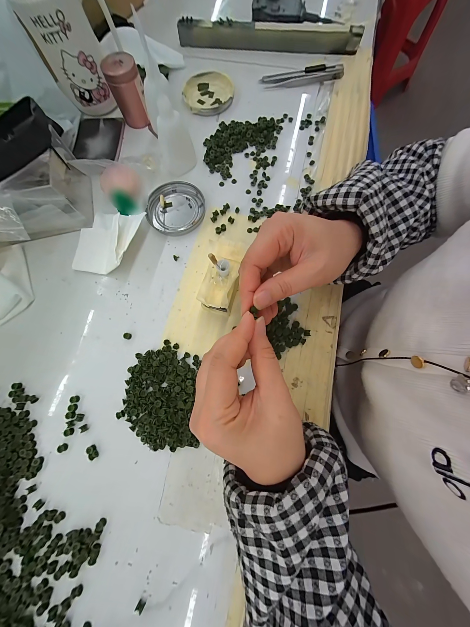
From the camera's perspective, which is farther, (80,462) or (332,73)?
(332,73)

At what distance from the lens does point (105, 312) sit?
265mm

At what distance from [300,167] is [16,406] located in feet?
1.51

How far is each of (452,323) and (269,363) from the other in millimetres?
155

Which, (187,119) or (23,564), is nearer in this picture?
(23,564)

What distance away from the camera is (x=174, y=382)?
0.765ft

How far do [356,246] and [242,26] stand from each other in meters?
0.45

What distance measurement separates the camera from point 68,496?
0.22 m

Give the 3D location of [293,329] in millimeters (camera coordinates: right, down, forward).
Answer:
(67, 19, 248)

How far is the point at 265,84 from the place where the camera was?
34.6cm

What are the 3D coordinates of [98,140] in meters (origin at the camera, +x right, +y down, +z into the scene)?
(-0.204, -0.259, 0.323)

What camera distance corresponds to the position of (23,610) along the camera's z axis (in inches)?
7.64

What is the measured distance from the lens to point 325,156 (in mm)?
305

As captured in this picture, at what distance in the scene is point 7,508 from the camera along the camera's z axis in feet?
0.69

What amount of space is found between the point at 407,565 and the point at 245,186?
1.728 feet

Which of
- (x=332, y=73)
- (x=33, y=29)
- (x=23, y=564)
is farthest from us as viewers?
(x=332, y=73)

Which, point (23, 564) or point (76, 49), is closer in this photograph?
point (23, 564)

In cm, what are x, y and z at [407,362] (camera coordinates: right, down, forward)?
(15.6, 4.5, 19.6)

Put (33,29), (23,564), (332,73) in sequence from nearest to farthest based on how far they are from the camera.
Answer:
(23,564)
(33,29)
(332,73)

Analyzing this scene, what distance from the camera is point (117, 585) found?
0.20 meters

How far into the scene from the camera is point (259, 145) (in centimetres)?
31.6

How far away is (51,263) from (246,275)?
27.9 cm

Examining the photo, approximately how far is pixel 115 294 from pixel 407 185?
367 millimetres
